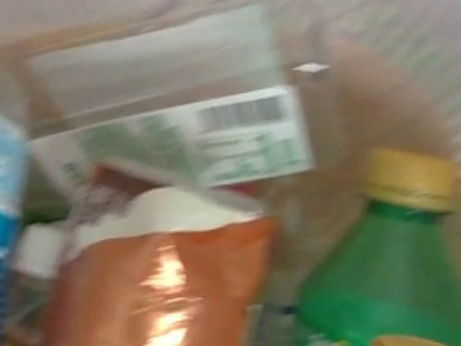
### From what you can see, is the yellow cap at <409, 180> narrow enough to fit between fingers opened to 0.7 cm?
no

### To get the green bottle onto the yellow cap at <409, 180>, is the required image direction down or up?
up

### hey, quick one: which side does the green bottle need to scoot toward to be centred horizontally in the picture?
left

